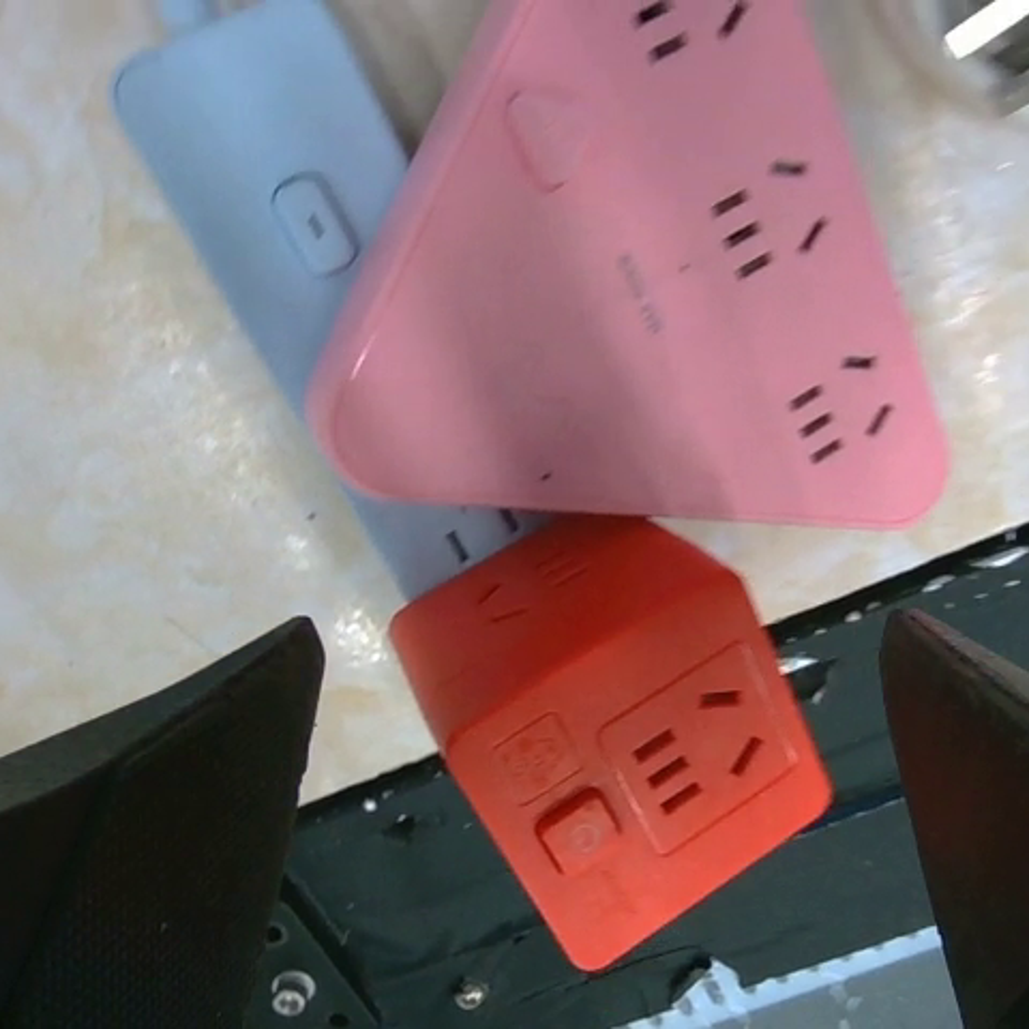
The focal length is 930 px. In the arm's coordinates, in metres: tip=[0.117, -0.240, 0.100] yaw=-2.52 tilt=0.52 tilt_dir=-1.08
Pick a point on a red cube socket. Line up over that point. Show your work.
Red cube socket: pixel (588, 654)
Going straight down, the gripper lands at: (602, 606)
Gap right in the image ≈ -0.003 m
Gap up in the image ≈ -0.005 m
Image right, in the arm's axes = (cos(yaw), sin(yaw)) = (cos(-2.52), sin(-2.52)) = (-0.813, -0.582)
Image up, in the arm's axes = (-sin(yaw), cos(yaw)) = (0.582, -0.813)
Move = gap right × image right + gap up × image up = -0.003 × (-0.813, -0.582) + (-0.005) × (0.582, -0.813) = (0.000, 0.006) m
Goal = tip + move = (0.117, -0.240) + (0.000, 0.006) = (0.117, -0.234) m
Length of the move = √(0.000² + 0.006²) = 0.006 m
Already lined up (within 0.02 m)? 0.006 < 0.02, so yes
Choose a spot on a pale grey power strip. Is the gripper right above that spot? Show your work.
Pale grey power strip: pixel (260, 133)
Going straight down, the gripper lands at: (602, 606)
Gap right in the image ≈ -0.061 m
Gap up in the image ≈ 0.077 m
Image right, in the arm's axes = (cos(yaw), sin(yaw)) = (cos(-2.52), sin(-2.52)) = (-0.813, -0.582)
Image up, in the arm's axes = (-sin(yaw), cos(yaw)) = (0.582, -0.813)
Move = gap right × image right + gap up × image up = -0.061 × (-0.813, -0.582) + 0.077 × (0.582, -0.813) = (0.094, -0.027) m
Goal = tip + move = (0.117, -0.240) + (0.094, -0.027) = (0.211, -0.267) m
Length of the move = √(0.094² + (-0.027)²) = 0.098 m
Lined up (within 0.02 m)? 0.098 ≥ 0.02, so no
